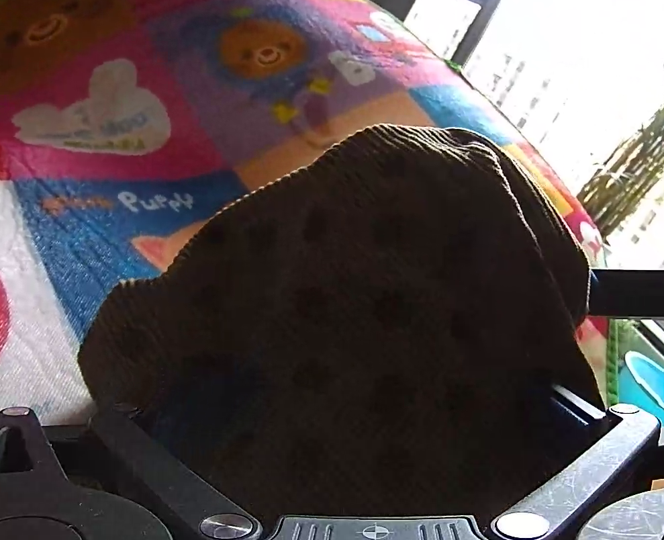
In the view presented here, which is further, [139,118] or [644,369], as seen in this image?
[644,369]

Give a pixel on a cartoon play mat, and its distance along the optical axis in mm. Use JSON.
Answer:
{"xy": [3, 165], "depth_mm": 284}

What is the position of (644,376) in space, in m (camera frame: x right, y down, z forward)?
(1.096, 0.385, 1.508)

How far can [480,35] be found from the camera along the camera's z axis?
8.207 feet

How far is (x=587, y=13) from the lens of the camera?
6.693ft

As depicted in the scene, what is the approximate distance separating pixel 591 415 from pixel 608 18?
2.573 m

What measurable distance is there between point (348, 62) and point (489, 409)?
41.6 cm

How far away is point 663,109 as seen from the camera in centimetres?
152.4

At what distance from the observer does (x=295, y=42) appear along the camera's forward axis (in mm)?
460

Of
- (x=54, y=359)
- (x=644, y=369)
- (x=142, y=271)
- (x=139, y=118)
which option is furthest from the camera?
(x=644, y=369)

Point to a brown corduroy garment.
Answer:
(359, 299)

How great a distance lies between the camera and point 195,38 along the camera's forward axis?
0.444 meters

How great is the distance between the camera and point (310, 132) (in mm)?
437

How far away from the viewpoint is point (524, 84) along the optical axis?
2395 millimetres

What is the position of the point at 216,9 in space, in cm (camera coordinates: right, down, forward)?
(-12.3, -26.6, 46.0)

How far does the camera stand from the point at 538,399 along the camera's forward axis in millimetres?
121

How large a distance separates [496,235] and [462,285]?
1.6 centimetres

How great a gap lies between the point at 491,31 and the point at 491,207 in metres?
2.820

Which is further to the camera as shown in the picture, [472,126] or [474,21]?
[474,21]
